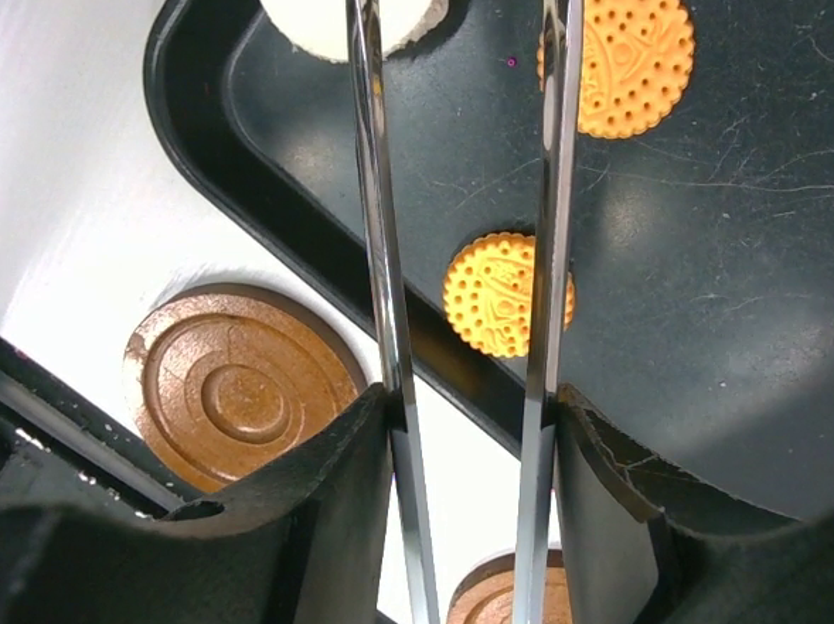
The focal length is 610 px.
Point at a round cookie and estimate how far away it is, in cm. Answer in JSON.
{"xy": [487, 280], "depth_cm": 22.2}
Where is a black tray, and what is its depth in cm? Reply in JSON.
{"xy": [824, 336], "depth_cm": 22.9}
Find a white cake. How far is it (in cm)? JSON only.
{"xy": [421, 14], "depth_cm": 17.3}
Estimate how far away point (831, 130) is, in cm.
19.9
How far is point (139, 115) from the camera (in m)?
0.225
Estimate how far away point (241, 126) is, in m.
0.221
